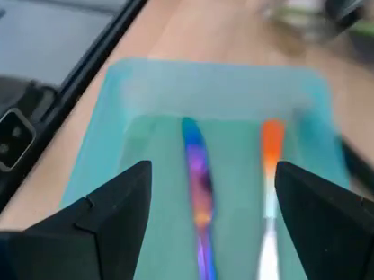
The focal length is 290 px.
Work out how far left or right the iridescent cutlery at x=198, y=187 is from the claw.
0.4 centimetres to the left.
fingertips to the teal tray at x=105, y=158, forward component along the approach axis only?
13.3 centimetres.
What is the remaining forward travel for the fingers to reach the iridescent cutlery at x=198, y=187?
12.2 centimetres.
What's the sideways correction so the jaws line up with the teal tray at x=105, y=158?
8.5 centimetres to the left.
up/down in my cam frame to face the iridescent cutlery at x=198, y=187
Down.
